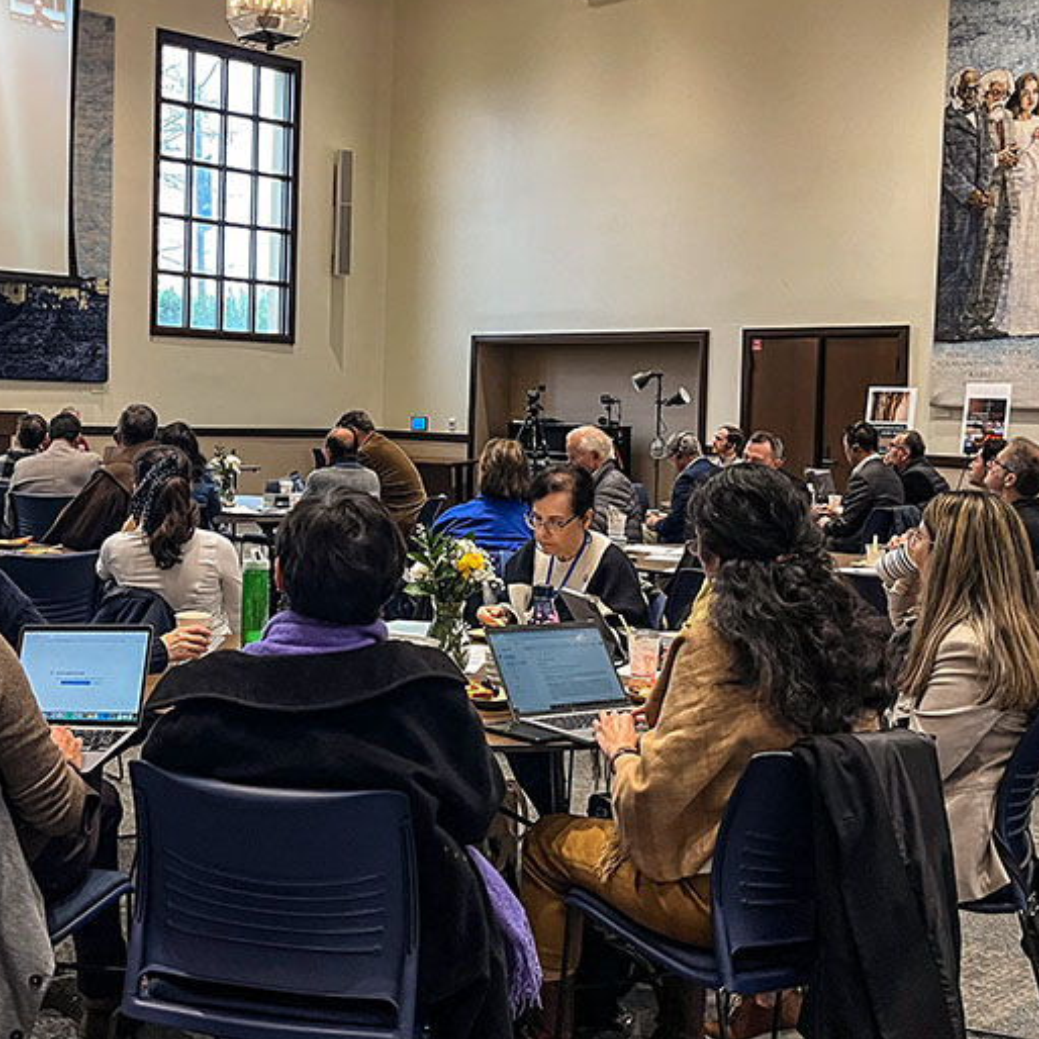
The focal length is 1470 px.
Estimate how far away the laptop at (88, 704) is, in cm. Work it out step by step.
Edge pixels: (85, 626), (85, 771)
Real size: about 30.1 cm
Apparent size = 771 - 626 = 145 px
Depth = focal length * real size / apparent size = 1470 * 30.1 / 145 = 305.2 cm
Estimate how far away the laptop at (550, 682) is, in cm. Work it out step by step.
Edge pixels: (487, 635), (629, 708)
Real size: about 34.6 cm
Apparent size = sqrt((629 - 487)^2 + (708 - 635)^2) = 160 px
Depth = focal length * real size / apparent size = 1470 * 34.6 / 160 = 317.9 cm
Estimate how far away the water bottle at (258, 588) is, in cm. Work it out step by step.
Edge pixels: (257, 544), (255, 639)
Real size: about 25.6 cm
Apparent size = sqrt((257 - 255)^2 + (639 - 544)^2) = 95 px
Depth = focal length * real size / apparent size = 1470 * 25.6 / 95 = 396.1 cm
